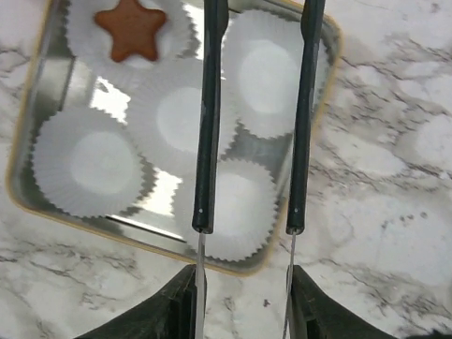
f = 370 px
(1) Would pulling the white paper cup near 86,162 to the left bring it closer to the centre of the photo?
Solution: no
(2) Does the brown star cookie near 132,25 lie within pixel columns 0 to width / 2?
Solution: yes
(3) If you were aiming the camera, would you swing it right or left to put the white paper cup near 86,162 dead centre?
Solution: left
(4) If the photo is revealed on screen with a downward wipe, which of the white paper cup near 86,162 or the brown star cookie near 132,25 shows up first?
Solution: the brown star cookie
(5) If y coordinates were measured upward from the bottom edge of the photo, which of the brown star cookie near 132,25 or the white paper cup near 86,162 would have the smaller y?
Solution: the white paper cup
